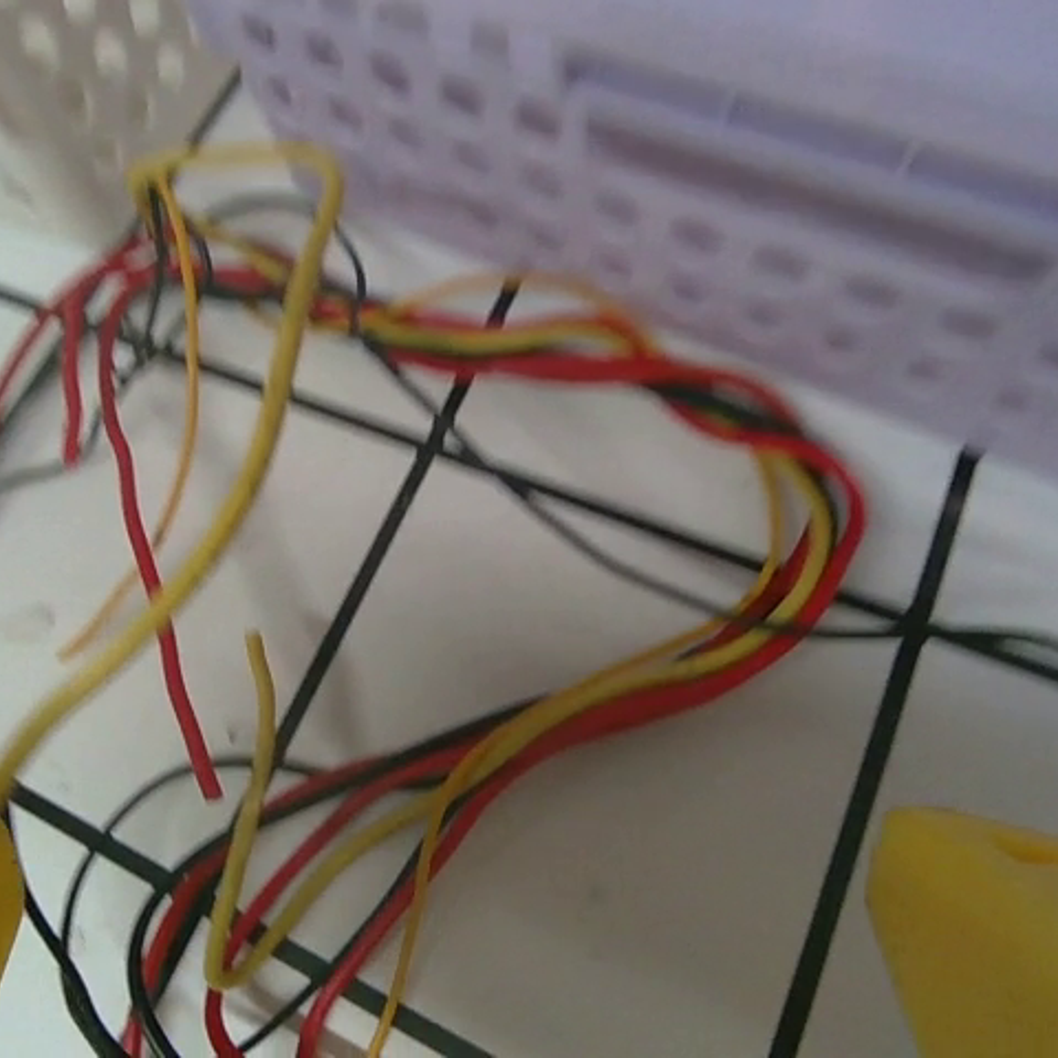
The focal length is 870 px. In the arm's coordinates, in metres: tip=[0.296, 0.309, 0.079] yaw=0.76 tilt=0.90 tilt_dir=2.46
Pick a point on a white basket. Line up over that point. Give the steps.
White basket: pixel (14, 104)
Where the gripper would land: (502, 887)
Error right in the image ≈ -0.089 m
Error up in the image ≈ 0.151 m
Image right, in the arm's axes = (cos(yaw), sin(yaw)) = (cos(0.76), sin(0.76)) = (0.725, 0.689)
Image up, in the arm's axes = (-sin(yaw), cos(yaw)) = (-0.689, 0.725)
Move = error right * image right + error up * image up = -0.089 * (0.725, 0.689) + 0.151 * (-0.689, 0.725) = (-0.169, 0.048) m
Target = tip + move = (0.296, 0.309) + (-0.169, 0.048) = (0.127, 0.357) m
Length of the move = sqrt((-0.169)^2 + 0.048^2) = 0.176 m
Lined up to begin with (within 0.02 m)? 0.176 >= 0.02, so no
